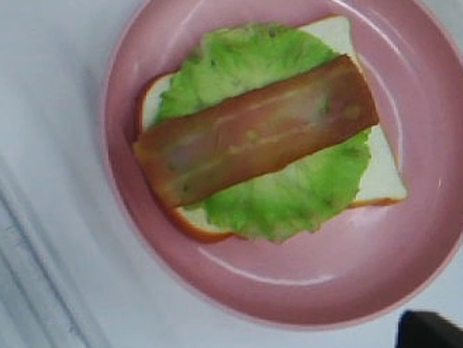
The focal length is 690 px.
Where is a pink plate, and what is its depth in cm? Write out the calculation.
Pixel: (345, 274)
Edge pixels: (166, 263), (421, 7)
Size in the image = √((421 − 166)² + (263 − 7)²) = 361 px
Real size ≈ 19.7 cm
Depth = focal length × real size / size in the image = 690 × 19.7 / 361 = 37.7 cm
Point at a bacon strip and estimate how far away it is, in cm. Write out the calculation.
Pixel: (252, 134)
Edge pixels: (146, 174), (367, 88)
Size in the image = √((367 − 146)² + (174 − 88)²) = 237 px
Real size ≈ 12.5 cm
Depth = focal length × real size / size in the image = 690 × 12.5 / 237 = 36.4 cm
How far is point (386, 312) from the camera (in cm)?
35.8
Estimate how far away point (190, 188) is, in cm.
35.3
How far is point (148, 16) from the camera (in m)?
0.369
